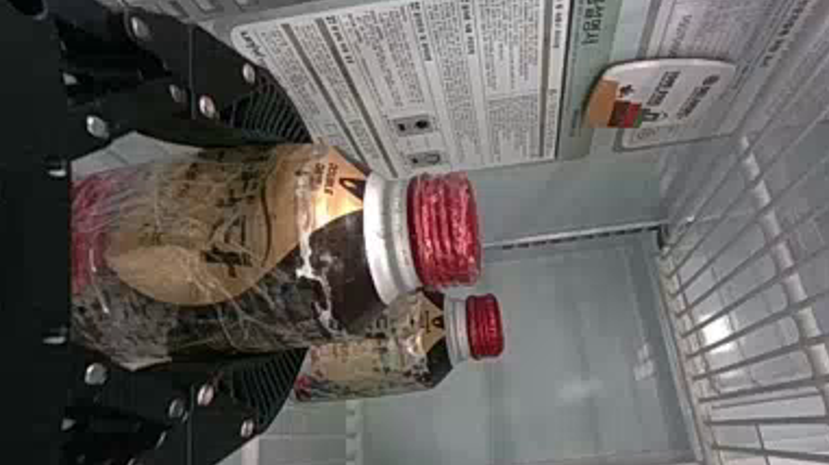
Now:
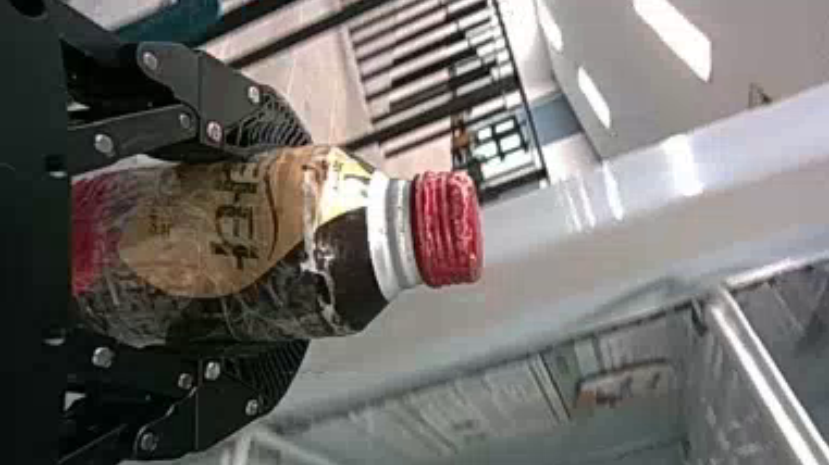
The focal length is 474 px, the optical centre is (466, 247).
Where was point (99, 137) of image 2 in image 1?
on the gripper
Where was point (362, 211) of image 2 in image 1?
moved
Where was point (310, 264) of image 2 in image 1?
moved
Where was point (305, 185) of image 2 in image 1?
moved
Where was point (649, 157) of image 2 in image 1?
out of view
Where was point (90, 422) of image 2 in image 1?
on the gripper
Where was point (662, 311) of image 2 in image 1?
out of view
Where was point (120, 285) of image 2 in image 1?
moved
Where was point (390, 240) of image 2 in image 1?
moved
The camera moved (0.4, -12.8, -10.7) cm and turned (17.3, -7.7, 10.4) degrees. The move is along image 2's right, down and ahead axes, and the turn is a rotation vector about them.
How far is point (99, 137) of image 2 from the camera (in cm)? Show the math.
Same point in image 1: it moves with the camera, so can't triangulate
Depth by eye ≈ 9.7 cm
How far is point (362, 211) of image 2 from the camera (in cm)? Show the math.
Same point in image 1: it moved, so can't triangulate
Depth by eye ≈ 12.9 cm
